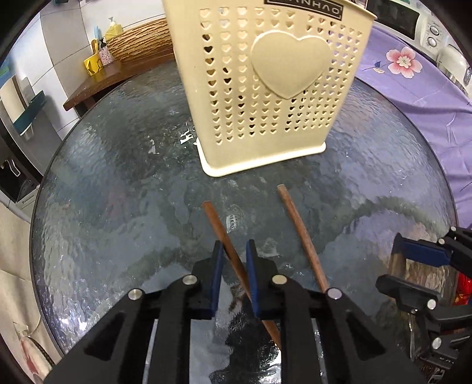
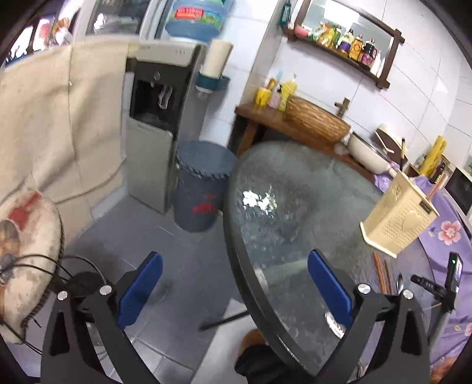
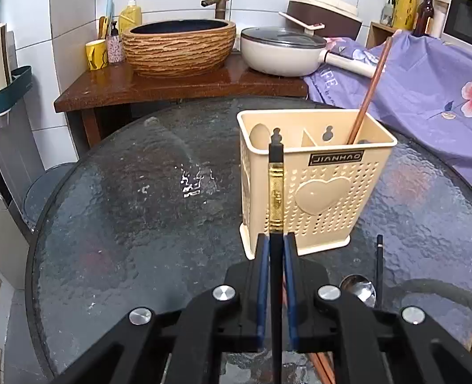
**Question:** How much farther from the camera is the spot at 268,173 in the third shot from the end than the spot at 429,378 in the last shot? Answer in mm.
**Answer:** 129 mm

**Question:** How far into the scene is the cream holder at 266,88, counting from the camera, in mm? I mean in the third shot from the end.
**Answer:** about 97 mm

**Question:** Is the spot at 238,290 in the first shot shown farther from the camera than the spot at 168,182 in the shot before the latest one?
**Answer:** no

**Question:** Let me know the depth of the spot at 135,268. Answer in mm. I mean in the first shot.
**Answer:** about 124 mm

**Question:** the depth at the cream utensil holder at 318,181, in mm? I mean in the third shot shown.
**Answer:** about 234 mm

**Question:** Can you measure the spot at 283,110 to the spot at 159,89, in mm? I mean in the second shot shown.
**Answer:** about 761 mm

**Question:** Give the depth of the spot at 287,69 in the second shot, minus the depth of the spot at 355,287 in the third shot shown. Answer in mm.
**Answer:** 688 mm

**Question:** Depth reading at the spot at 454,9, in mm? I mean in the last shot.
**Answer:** about 608 mm

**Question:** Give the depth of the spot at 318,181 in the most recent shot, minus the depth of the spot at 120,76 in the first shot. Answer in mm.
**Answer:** -185 mm

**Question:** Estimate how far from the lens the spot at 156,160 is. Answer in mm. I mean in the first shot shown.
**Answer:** about 179 mm

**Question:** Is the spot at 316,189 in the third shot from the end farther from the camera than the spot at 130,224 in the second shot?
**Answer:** no

